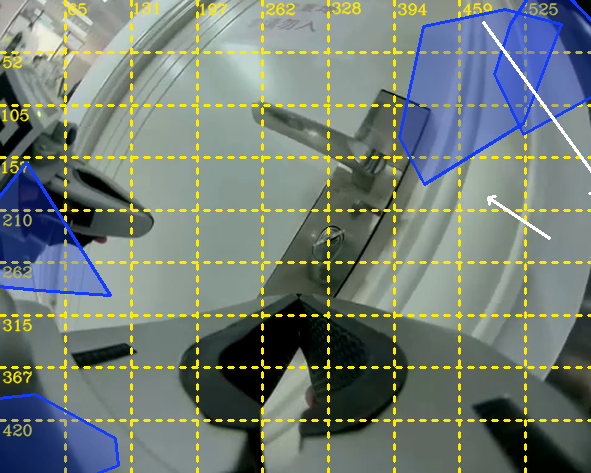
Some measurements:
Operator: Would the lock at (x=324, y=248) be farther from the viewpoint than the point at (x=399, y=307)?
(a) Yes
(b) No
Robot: (a)
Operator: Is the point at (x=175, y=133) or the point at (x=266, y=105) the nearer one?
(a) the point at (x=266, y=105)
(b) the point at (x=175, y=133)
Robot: (a)
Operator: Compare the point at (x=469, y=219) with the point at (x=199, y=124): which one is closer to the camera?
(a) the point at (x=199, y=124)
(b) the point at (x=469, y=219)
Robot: (b)
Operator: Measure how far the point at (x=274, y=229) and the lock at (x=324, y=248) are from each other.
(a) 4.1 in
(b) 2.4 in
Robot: (b)
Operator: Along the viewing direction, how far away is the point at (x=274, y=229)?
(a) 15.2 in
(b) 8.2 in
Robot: (b)
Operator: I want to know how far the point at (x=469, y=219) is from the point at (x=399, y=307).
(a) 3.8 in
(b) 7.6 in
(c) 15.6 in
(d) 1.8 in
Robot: (a)
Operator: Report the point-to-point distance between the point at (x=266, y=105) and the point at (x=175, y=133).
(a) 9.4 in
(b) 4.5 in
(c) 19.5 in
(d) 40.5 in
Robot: (a)
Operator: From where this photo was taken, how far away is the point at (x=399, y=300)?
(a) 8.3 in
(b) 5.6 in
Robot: (b)
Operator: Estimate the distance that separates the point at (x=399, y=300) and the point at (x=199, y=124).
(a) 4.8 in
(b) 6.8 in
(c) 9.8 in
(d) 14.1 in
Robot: (d)
